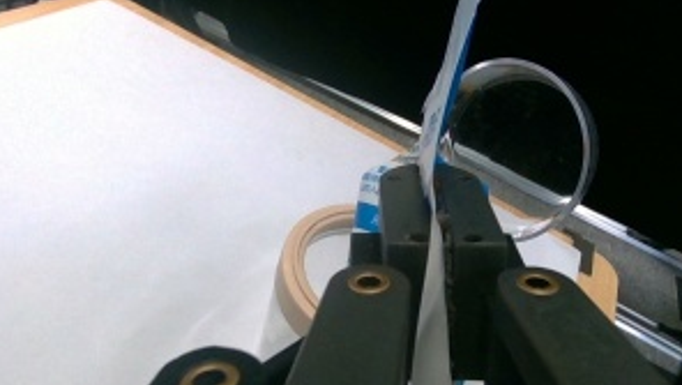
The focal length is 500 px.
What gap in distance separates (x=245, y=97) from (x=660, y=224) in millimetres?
1296

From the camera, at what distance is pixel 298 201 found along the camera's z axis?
37.4 cm

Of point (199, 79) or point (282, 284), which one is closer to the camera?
point (282, 284)

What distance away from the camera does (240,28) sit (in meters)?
1.485

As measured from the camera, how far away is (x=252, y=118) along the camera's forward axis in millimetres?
432

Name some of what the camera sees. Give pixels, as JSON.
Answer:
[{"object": "clear plastic cup", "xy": [526, 144]}, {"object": "beige tape ring", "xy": [300, 257]}]

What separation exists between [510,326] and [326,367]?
1.09 inches

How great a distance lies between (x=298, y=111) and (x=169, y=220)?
16.8 cm

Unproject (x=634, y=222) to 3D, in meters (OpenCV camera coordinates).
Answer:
(0.826, 0.083, 1.325)

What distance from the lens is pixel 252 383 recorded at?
60 mm

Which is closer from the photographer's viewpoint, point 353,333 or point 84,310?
point 353,333

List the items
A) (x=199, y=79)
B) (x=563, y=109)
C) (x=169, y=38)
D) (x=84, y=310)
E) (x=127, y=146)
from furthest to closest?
(x=169, y=38), (x=199, y=79), (x=127, y=146), (x=84, y=310), (x=563, y=109)

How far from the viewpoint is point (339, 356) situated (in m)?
0.062

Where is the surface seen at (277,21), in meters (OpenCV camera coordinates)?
(-0.169, -0.465, 1.420)

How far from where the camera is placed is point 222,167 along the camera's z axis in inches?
14.98

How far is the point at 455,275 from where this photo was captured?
84 millimetres

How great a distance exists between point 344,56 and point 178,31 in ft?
3.027

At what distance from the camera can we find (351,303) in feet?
0.239
